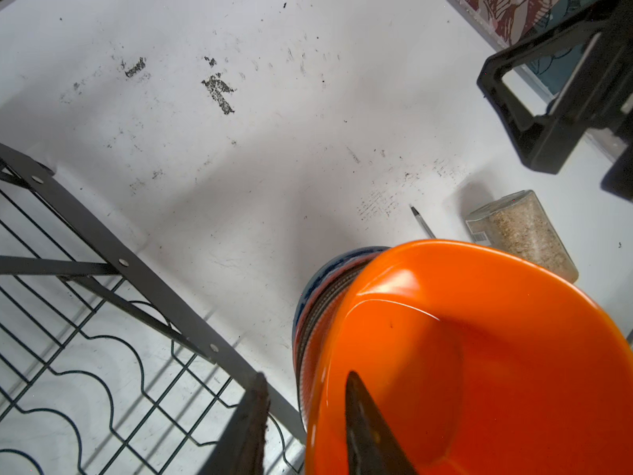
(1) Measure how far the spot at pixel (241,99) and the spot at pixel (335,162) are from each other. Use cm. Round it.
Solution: 12cm.
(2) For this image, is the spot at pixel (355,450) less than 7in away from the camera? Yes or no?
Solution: Yes.
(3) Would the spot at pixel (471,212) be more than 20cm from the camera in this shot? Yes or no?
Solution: Yes.
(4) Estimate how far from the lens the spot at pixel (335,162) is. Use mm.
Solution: 289mm.
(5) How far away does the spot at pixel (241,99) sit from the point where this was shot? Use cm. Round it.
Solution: 29cm.
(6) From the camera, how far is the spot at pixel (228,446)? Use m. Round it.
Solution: 0.06m.
